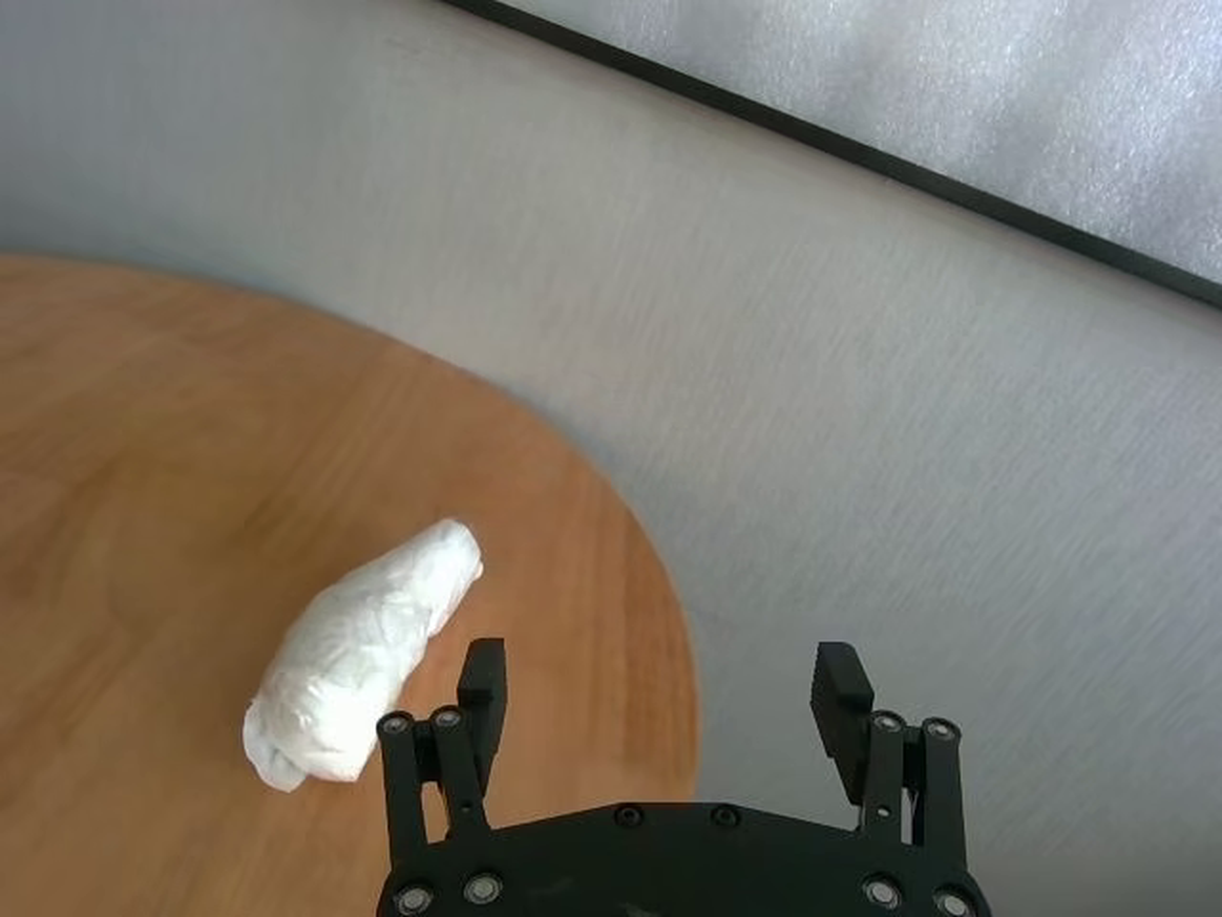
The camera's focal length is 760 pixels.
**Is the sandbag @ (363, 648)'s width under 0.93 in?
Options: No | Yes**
No

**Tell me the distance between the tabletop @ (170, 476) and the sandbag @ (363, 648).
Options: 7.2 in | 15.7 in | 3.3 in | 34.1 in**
7.2 in

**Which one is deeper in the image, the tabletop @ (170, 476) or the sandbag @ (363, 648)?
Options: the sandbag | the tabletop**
the tabletop

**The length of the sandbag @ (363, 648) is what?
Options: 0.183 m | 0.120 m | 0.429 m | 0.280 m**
0.120 m

